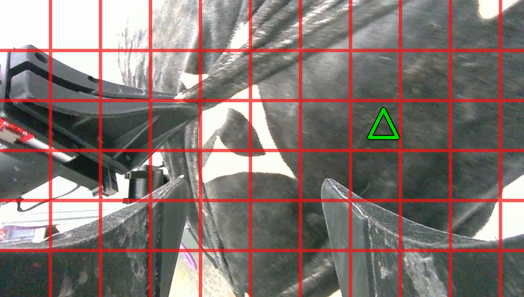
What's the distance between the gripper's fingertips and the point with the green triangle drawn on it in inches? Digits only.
3.3
